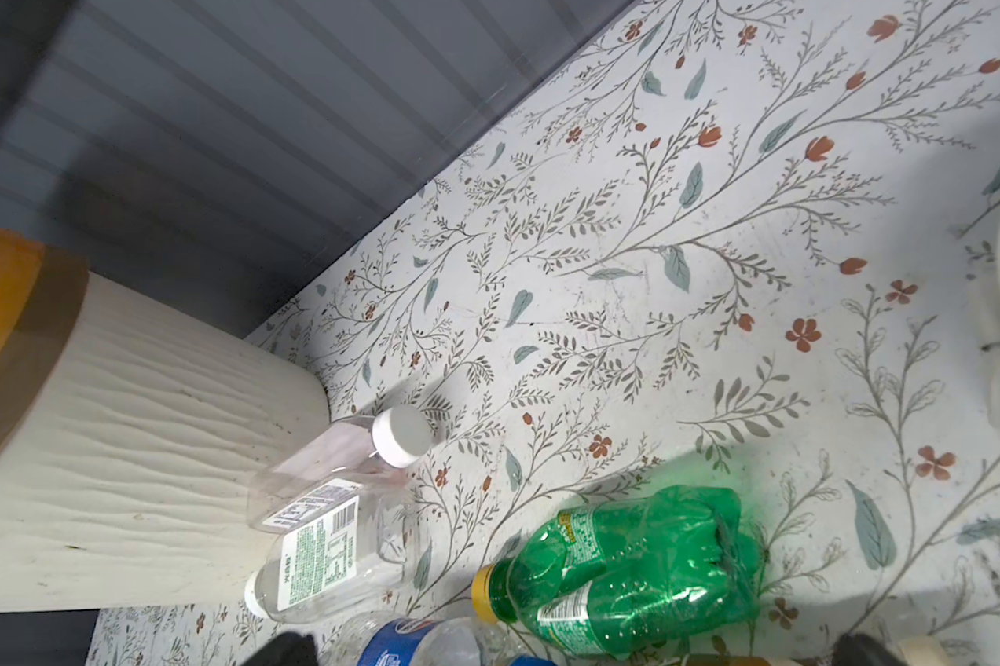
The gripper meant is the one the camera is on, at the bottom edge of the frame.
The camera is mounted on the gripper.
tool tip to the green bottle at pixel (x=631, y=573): 0.144 meters.
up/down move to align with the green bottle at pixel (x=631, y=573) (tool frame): 0.094 meters down.
